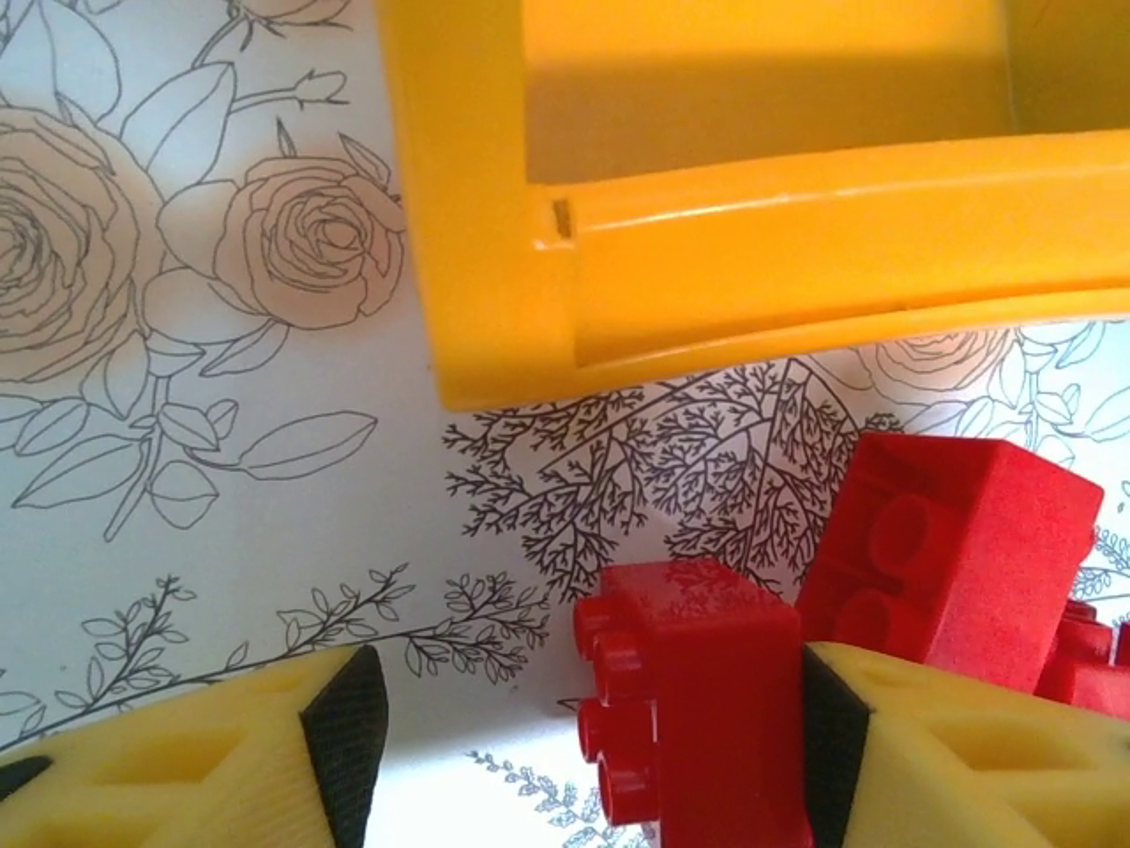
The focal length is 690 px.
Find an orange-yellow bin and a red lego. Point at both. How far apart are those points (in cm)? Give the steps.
Orange-yellow bin: pixel (657, 186), depth ≈ 6.8 cm
Red lego: pixel (693, 716), depth ≈ 8.6 cm
Difference across the image ≈ 6.0 cm
Depth difference = 8.6 − 6.8 = 1.8 cm
Straight-line distance = √(difference across the image² + depth difference²) = √(6.0² + 1.8²) = 6.3 cm
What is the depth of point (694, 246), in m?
0.07
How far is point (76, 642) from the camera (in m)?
0.10
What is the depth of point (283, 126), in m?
0.10
